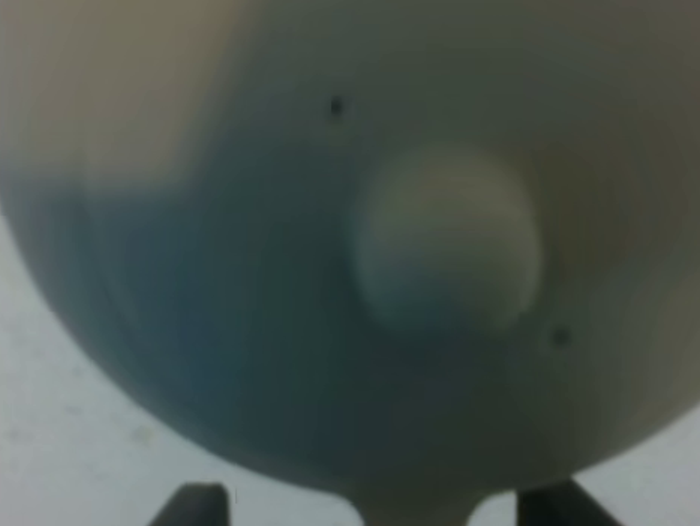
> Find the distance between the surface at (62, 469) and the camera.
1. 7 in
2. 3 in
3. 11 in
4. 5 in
1.
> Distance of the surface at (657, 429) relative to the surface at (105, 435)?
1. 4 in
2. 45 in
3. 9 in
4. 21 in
1.
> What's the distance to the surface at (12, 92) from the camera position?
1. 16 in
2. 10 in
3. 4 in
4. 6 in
4.
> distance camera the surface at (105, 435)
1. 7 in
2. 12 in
1.
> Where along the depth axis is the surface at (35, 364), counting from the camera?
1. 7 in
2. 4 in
1.
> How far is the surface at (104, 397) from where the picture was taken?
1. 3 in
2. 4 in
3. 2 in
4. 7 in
4.
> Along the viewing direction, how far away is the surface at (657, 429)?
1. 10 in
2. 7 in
2.
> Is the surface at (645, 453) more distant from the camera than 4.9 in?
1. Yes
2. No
1.
